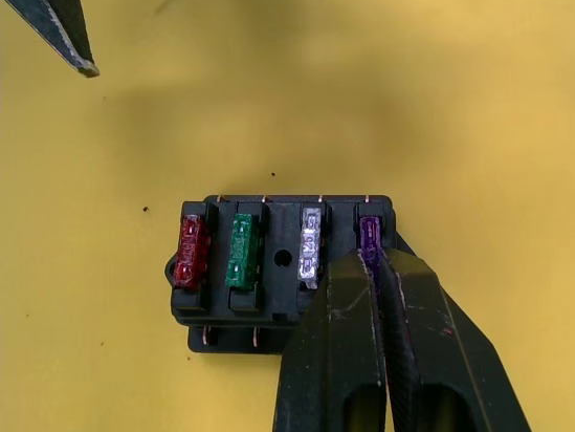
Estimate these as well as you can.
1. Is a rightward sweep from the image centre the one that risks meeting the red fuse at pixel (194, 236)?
no
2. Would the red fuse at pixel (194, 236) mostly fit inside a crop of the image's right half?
no
